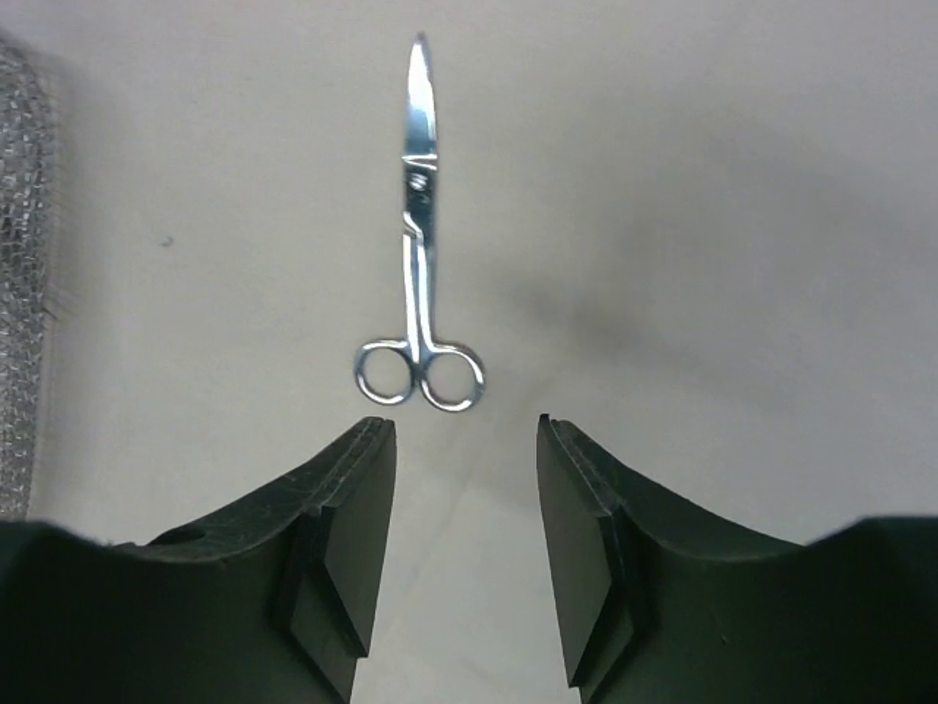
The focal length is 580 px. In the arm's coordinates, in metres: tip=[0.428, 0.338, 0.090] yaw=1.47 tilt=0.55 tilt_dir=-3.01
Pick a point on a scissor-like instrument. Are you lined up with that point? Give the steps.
Scissor-like instrument: at (418, 348)
Going straight down, the gripper lands at: (485, 333)
Gap right in the picture ≈ -0.026 m
Gap up in the picture ≈ -0.007 m
Picture right, in the arm's axes = (cos(yaw), sin(yaw)) = (cos(1.47), sin(1.47)) = (0.101, 0.995)
Picture up, in the arm's axes = (-sin(yaw), cos(yaw)) = (-0.995, 0.101)
Move = gap right * picture right + gap up * picture up = -0.026 * (0.101, 0.995) + (-0.007) * (-0.995, 0.101) = (0.004, -0.027) m
Goal = tip + move = (0.428, 0.338) + (0.004, -0.027) = (0.432, 0.311) m
Length of the move = sqrt(0.004^2 + (-0.027)^2) = 0.027 m
Lined up (within 0.02 m)? 0.027 >= 0.02, so no
